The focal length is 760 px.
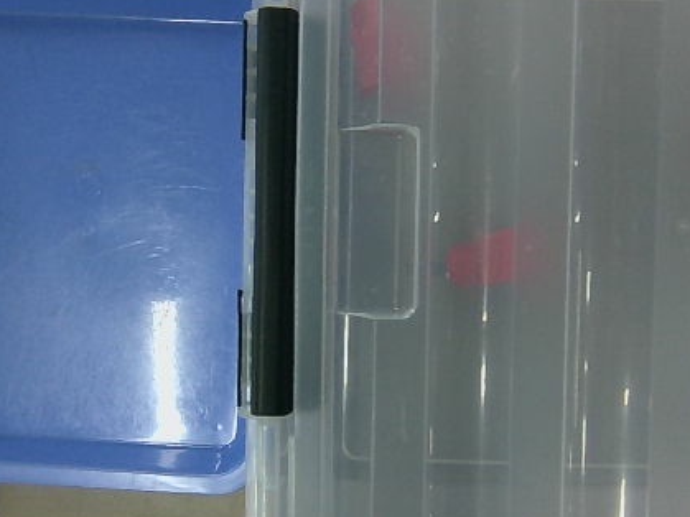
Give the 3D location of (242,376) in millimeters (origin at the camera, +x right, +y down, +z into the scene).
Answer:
(-46, 53, 339)

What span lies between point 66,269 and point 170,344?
0.086m

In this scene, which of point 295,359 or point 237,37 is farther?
point 237,37

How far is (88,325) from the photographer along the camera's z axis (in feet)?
1.657

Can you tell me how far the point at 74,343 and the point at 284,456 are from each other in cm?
23.2

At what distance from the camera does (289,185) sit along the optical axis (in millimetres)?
329

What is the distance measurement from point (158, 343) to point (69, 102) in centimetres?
17.0

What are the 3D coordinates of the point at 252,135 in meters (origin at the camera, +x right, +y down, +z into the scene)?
(-0.040, -0.054, 0.333)

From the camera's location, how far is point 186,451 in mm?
506

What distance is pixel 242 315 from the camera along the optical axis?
0.342m

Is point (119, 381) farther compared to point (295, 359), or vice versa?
point (119, 381)

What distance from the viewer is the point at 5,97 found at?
1.644ft

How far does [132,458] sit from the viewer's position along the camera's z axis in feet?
1.633

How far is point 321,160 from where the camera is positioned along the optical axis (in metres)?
0.331

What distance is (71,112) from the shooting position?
0.502m

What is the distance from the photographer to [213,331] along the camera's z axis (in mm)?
506

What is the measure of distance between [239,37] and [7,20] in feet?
0.508

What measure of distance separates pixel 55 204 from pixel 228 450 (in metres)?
0.201

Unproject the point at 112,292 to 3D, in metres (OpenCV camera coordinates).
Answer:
(-0.155, 0.023, 0.505)

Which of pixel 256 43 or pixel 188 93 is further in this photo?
pixel 188 93

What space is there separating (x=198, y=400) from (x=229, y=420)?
25 mm
